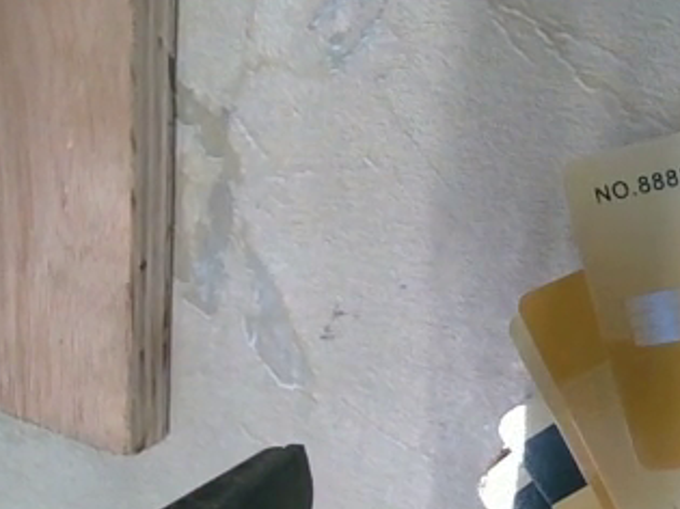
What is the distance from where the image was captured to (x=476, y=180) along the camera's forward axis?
18.4cm

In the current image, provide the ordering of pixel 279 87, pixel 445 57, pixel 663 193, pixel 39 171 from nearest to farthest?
pixel 663 193 → pixel 445 57 → pixel 279 87 → pixel 39 171

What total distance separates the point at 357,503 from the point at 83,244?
8.4cm

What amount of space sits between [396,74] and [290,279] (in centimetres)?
5.3

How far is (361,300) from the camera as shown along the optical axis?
0.205m

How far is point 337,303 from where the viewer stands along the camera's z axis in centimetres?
20.8

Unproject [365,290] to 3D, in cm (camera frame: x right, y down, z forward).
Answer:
(0.6, 0.8, 20.4)

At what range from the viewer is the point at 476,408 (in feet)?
0.644

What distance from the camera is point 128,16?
0.663 feet

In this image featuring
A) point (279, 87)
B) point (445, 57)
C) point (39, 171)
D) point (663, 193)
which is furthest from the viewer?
point (39, 171)

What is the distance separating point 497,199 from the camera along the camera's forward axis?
0.182 m

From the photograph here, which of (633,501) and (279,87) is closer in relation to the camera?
(633,501)

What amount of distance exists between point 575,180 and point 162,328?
122 mm

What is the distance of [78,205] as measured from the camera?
0.222 m

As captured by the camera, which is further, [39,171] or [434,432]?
[39,171]

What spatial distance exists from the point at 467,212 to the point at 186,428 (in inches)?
3.86

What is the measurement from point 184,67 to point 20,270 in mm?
63

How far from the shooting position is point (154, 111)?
0.213 m

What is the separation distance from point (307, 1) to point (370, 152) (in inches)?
1.25

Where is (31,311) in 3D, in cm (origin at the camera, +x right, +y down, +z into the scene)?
(-7.0, 1.4, 23.9)

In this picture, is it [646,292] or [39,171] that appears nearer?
[646,292]

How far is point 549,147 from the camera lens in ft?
0.569

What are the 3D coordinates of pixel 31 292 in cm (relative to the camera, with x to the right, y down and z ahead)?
(-6.9, 0.9, 23.7)
